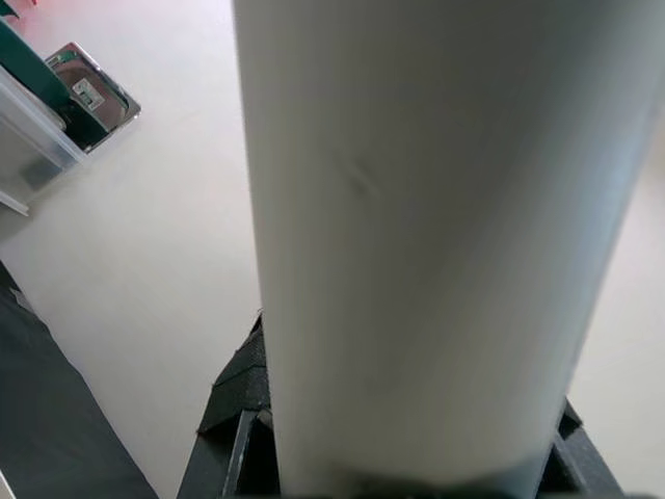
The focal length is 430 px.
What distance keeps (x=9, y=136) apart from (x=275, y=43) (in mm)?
835

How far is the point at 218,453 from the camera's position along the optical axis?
0.06m

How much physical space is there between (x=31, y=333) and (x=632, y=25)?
81.0 centimetres

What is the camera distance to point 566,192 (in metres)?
0.05

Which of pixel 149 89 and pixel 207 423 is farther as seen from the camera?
pixel 149 89

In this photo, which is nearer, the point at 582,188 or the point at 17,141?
the point at 582,188

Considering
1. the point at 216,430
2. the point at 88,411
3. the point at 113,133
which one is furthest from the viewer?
the point at 113,133

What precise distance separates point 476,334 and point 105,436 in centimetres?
68.1

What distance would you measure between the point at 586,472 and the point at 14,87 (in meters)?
0.84

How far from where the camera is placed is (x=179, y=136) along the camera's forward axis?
802 mm

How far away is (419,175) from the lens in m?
0.04

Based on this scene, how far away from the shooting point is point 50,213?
2.468 ft

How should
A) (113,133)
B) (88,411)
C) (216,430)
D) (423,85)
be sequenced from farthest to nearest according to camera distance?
(113,133) → (88,411) → (216,430) → (423,85)

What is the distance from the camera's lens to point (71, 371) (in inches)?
25.29

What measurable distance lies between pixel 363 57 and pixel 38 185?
0.91m

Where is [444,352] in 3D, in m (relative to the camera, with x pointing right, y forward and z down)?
(0.013, 0.051, 0.012)

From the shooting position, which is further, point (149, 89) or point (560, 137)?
point (149, 89)

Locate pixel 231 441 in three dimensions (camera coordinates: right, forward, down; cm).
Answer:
(-1.6, 6.5, 2.9)

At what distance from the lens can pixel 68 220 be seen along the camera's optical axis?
748mm

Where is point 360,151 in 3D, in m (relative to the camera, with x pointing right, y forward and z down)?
(0.002, 0.045, -0.011)

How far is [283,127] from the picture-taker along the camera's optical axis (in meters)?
0.05

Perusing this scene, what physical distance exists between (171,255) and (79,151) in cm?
26.9

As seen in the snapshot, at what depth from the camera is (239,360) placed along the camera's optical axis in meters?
0.08
